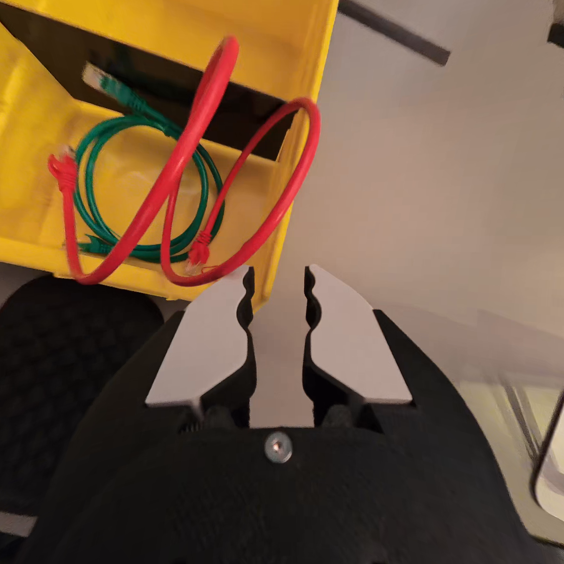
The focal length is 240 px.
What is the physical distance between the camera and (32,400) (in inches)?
7.22

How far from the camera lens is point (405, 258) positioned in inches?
10.29

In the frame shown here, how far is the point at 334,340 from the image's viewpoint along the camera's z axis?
0.081 meters

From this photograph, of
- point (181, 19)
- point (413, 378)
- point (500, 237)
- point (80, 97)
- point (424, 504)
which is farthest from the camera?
point (500, 237)

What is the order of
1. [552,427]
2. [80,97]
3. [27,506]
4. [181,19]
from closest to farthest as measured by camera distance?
[27,506] < [80,97] < [181,19] < [552,427]

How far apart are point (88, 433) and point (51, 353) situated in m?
0.190

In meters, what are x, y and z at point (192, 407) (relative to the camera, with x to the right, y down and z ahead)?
(-0.024, 0.033, 0.062)

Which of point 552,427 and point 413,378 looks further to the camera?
point 552,427

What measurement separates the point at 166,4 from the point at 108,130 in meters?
0.156

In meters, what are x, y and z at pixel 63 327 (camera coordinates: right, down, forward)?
(-0.175, 0.037, 0.190)

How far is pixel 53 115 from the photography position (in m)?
0.200

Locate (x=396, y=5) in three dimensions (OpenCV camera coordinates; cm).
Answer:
(13.6, -32.8, 28.1)

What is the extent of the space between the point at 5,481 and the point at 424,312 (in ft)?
1.272

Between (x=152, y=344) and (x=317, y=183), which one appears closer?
(x=152, y=344)

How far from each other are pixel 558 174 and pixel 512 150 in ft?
0.232

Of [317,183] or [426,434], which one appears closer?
[426,434]

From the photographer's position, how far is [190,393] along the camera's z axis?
6.5 centimetres

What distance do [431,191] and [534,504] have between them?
40.9 cm

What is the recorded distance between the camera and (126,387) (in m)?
0.066

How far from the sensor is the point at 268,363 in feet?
0.760

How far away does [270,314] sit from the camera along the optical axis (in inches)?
9.26

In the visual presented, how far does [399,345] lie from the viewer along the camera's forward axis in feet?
0.259

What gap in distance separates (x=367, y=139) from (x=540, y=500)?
487 millimetres
